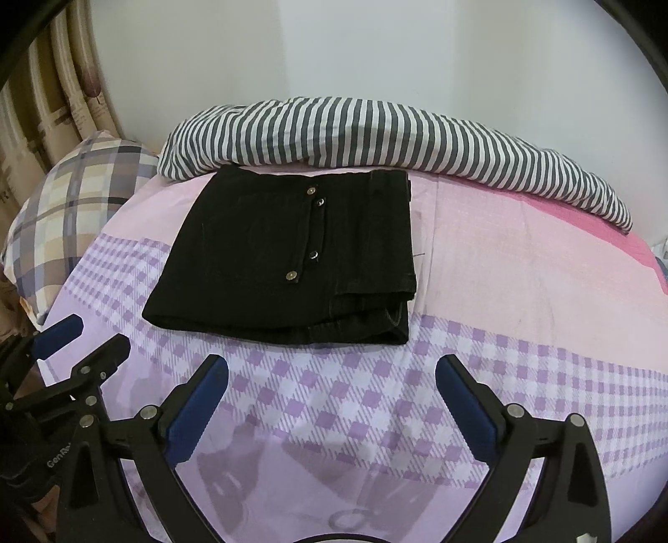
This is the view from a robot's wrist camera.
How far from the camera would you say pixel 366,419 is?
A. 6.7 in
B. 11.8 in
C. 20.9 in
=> A.
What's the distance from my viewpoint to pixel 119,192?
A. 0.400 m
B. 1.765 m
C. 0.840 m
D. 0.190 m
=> A.
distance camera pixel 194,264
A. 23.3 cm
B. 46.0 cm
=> A.
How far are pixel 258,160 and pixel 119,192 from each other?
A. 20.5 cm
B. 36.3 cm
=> B.
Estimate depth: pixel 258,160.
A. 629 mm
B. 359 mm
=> B.
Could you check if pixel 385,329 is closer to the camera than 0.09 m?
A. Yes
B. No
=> B.
